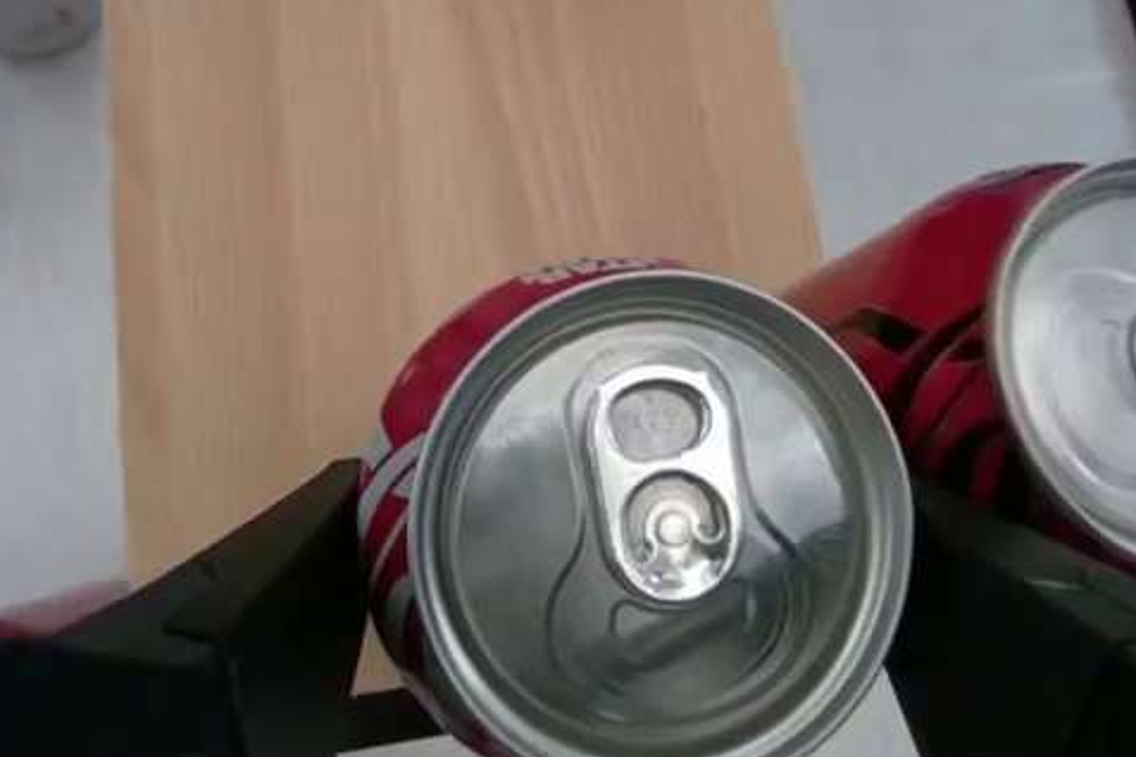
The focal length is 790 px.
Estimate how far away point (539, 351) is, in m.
0.08
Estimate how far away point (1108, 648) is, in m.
0.06
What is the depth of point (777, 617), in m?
0.08
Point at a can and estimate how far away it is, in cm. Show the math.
Pixel: (634, 503)
Opposite edges: (373, 444), (897, 618)
Size in the image = √((897 − 373)² + (618 − 444)²) = 552 px
Real size ≈ 6.0 cm
Depth = focal length × real size ÷ size in the image = 790 × 6.0 ÷ 552 = 8.6 cm
